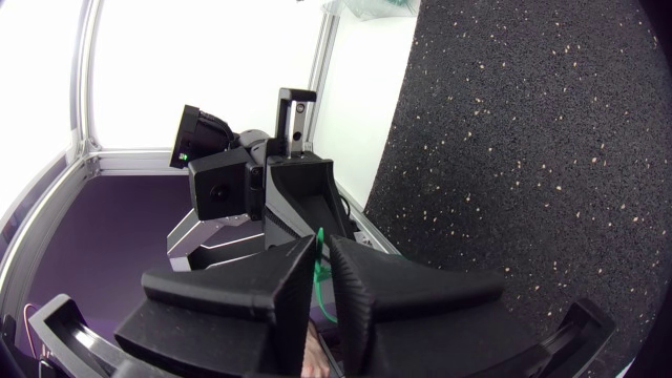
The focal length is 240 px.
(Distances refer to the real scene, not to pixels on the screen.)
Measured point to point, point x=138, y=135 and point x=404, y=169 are 72.6 centimetres apart.
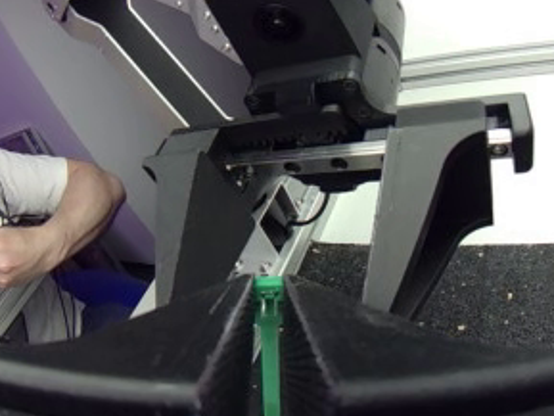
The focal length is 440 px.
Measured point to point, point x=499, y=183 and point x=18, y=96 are 144.1 centimetres apart.
